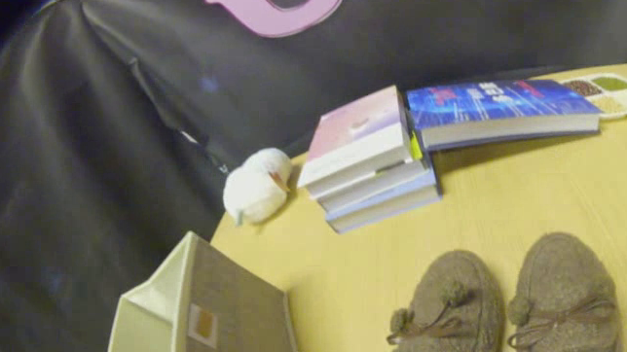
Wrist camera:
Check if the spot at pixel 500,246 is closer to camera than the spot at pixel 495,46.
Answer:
Yes
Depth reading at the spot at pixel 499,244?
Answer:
Roughly 28.2cm from the viewpoint.
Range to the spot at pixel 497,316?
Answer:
It's 18.6cm away.
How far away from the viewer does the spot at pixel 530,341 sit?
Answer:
About 13.6cm.
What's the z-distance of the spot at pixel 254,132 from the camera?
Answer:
The spot at pixel 254,132 sits about 95.7cm away.
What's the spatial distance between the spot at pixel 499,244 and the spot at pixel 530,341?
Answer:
16.3cm or so.
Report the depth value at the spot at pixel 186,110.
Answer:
About 91.9cm.
